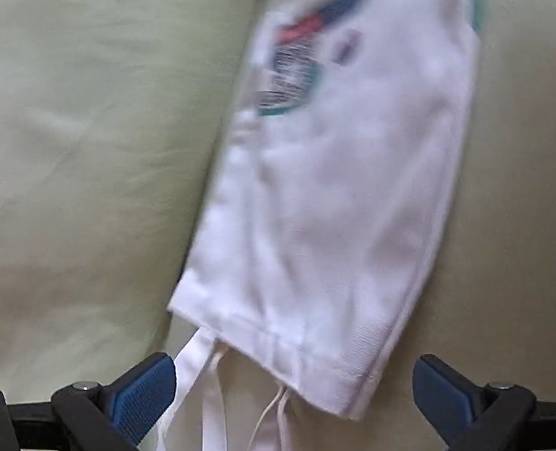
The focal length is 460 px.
(1) Guess how far the spot at pixel 151,74 is from the lens. A rough figure will do.
Solution: about 0.55 meters
(2) Guess how far the spot at pixel 194,150 is from the lens. A rough figure will do.
Solution: about 0.59 meters
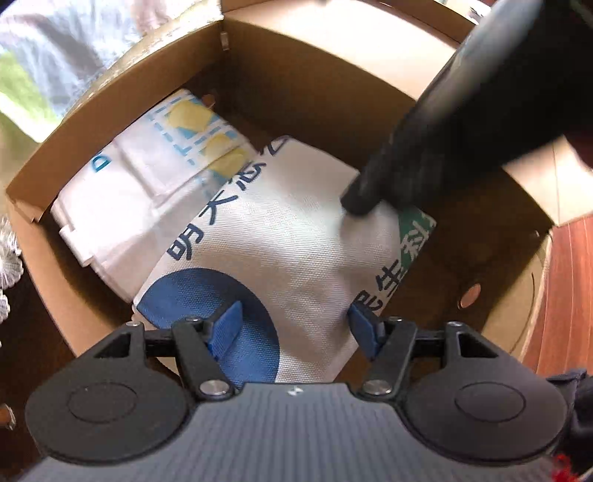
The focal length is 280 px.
(3) Guess how far the spot at pixel 400,84 is from the lens. A rough figure will do.
Solution: about 0.13 meters
(4) Guess how far the spot at pixel 184,252 is from the lens. A rough figure will do.
Solution: about 0.14 meters
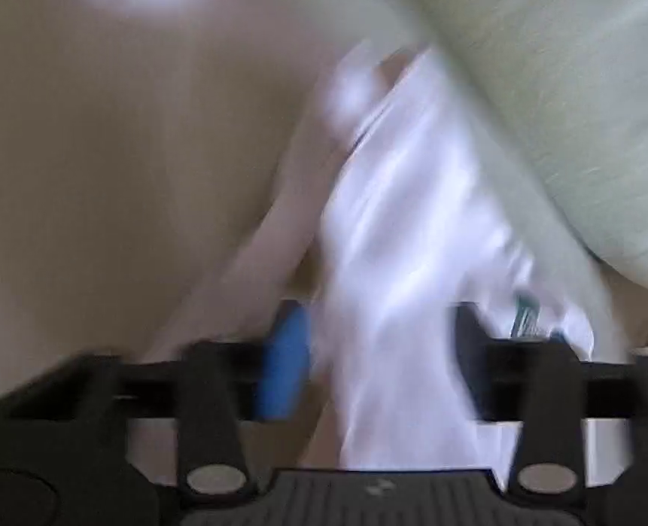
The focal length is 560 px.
(5) Guess how far the spot at pixel 579,70 is from the lens. A rough figure will do.
Solution: about 0.42 meters
(6) Guess how far the spot at pixel 549,98 is from the lens. A rough figure will do.
Solution: about 0.45 meters
